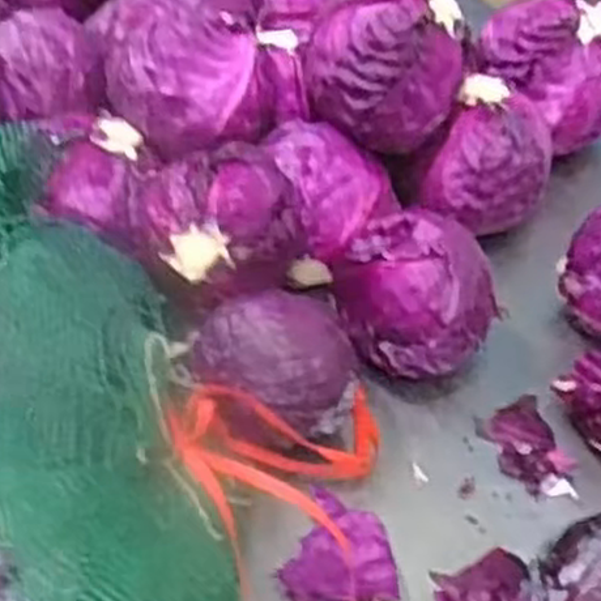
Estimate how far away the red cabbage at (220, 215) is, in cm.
66.7
